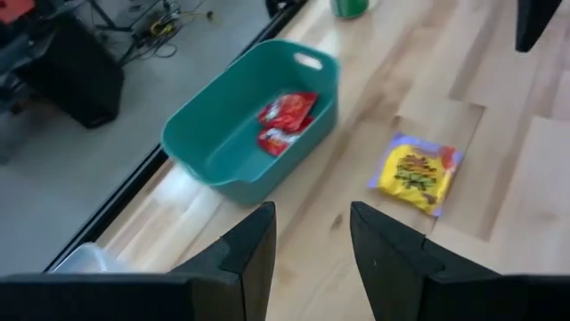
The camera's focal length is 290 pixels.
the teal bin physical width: 0.155m
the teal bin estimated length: 0.220m
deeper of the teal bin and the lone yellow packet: the teal bin
